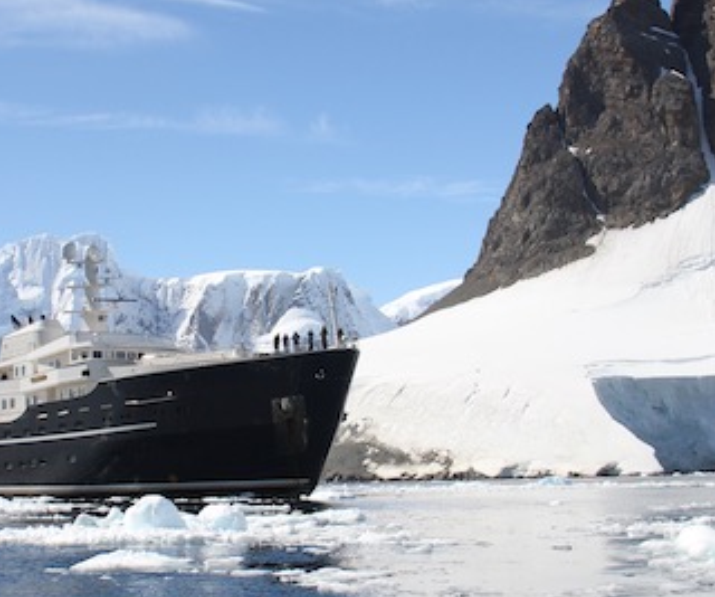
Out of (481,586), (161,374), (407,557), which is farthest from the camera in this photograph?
(161,374)

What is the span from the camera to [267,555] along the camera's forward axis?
28.4 meters

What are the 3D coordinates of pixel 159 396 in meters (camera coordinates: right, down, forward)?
(-7.38, 3.68, 50.31)

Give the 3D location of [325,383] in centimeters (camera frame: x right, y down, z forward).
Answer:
(-123, 324, 5123)

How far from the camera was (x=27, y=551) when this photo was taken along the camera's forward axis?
30582 millimetres

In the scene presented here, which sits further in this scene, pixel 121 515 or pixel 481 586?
pixel 121 515

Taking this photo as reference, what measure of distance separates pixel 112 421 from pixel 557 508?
684 inches

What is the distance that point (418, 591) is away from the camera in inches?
847

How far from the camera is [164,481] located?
51.1m

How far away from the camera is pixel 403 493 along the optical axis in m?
67.3

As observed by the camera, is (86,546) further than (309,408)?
No

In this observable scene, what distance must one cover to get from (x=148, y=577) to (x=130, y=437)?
89.0ft

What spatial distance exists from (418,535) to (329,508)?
1121cm

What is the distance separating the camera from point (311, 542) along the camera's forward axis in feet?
104

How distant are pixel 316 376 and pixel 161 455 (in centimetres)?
650

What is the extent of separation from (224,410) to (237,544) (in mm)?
19210

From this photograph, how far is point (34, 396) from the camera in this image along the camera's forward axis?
194 ft

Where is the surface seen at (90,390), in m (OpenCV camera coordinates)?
(-10.79, 3.71, 54.44)

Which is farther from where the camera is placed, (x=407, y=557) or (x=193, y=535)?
(x=193, y=535)

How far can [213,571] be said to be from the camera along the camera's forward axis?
25507 millimetres

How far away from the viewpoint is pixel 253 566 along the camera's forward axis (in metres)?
26.2

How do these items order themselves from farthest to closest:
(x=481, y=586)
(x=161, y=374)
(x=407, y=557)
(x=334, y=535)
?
1. (x=161, y=374)
2. (x=334, y=535)
3. (x=407, y=557)
4. (x=481, y=586)

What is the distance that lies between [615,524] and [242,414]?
60.0 ft
